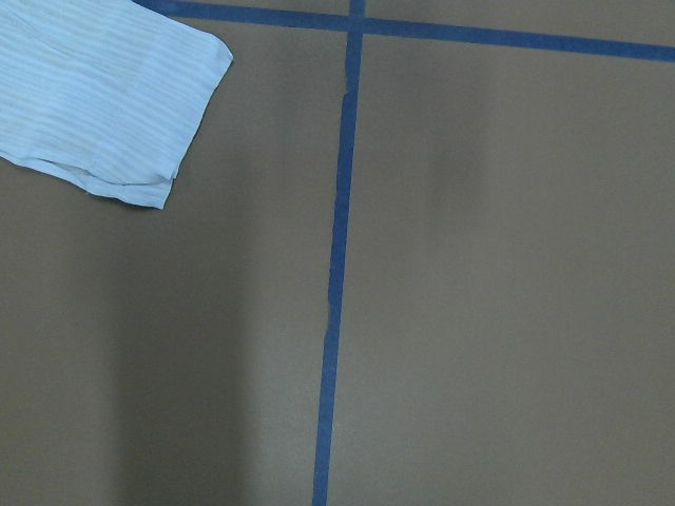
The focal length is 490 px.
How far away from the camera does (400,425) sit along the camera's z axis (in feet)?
1.097

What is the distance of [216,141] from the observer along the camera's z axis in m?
0.317

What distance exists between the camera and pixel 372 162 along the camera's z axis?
0.322 m

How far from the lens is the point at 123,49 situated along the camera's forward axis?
31.0 centimetres

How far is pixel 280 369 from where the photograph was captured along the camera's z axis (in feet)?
1.076

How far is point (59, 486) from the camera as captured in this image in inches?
12.85

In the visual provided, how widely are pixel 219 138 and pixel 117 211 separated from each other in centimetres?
8.2

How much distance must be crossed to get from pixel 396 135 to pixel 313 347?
5.96 inches

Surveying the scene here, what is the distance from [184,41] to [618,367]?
0.364m

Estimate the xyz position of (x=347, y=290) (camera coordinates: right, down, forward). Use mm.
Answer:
(6, 26, 327)

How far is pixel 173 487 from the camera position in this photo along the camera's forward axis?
33.0 cm

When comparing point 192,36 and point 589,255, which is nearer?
point 192,36

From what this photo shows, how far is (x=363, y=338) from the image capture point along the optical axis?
0.329 meters

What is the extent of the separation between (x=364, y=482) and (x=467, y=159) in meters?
0.231

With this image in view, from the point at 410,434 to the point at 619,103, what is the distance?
0.265 m

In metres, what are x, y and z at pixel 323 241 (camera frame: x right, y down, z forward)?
(-0.010, -0.006, 0.324)

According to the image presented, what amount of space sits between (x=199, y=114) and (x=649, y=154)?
0.986ft

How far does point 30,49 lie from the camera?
0.308 metres

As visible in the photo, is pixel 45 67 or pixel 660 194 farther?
pixel 660 194

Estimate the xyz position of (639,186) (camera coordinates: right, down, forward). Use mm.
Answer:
(204, -44, 330)
